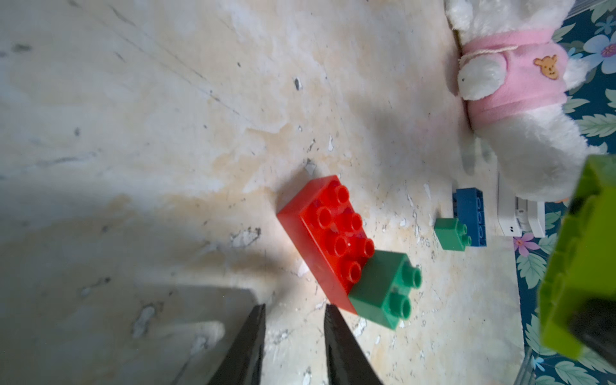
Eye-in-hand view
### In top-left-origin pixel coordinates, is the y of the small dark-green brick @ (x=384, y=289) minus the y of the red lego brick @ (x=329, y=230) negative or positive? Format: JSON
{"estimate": "positive"}

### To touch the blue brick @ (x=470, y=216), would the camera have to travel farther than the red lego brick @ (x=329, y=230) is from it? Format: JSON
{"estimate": "yes"}

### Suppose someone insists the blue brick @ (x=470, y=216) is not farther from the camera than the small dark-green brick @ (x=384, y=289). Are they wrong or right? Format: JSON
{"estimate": "wrong"}

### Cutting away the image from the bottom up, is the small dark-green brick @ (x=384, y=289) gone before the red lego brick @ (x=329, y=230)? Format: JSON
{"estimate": "yes"}

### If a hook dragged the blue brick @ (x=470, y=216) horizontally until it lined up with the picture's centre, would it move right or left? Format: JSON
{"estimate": "left"}

